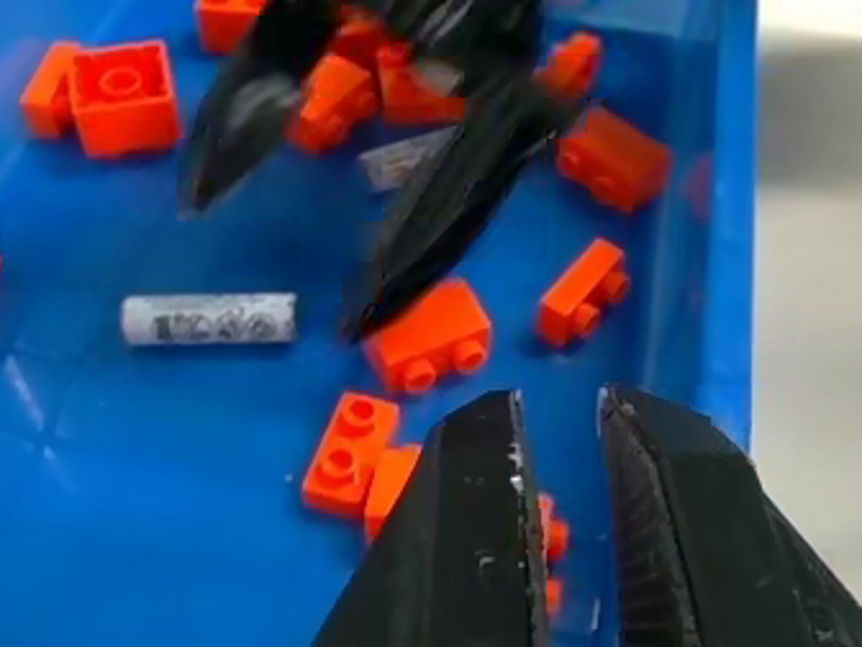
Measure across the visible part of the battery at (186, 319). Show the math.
Actual span ≈ 4.5 cm
Edge pixels: (121, 321), (293, 318)
Span in pixels = √((293 - 121)² + (321 - 318)²) = 172 px
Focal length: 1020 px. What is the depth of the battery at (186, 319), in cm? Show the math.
Depth = focal length × actual span / span in pixels = 1020 × 4.5 / 172 = 26.7 cm
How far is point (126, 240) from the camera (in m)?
0.298
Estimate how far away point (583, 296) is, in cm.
27.2
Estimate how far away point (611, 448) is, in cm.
9.2
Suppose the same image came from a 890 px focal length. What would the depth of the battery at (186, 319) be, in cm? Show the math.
Depth = focal length × actual span / span in pixels = 890 × 4.5 / 172 = 23.3 cm
